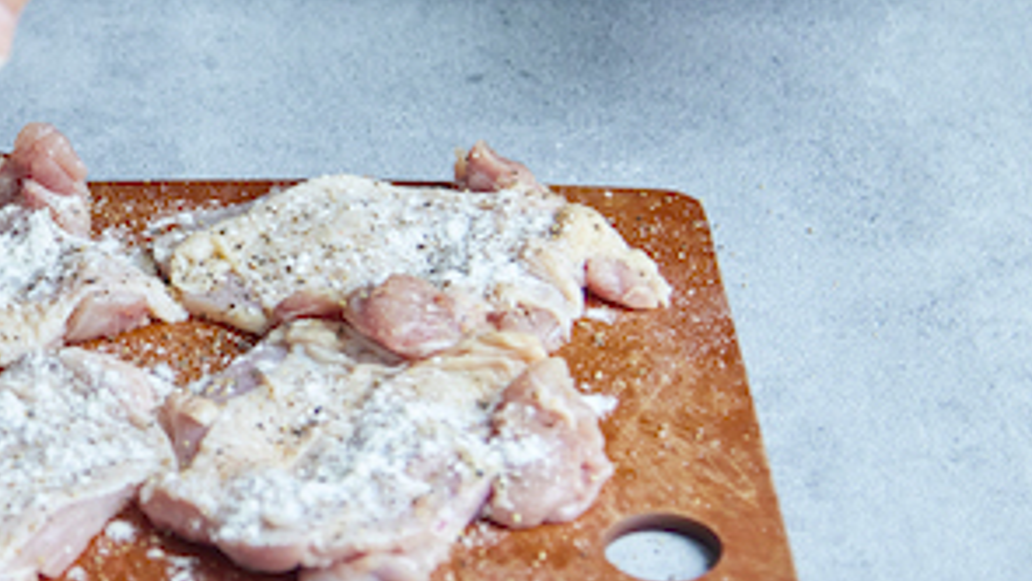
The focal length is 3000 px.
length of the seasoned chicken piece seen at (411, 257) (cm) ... 16.3
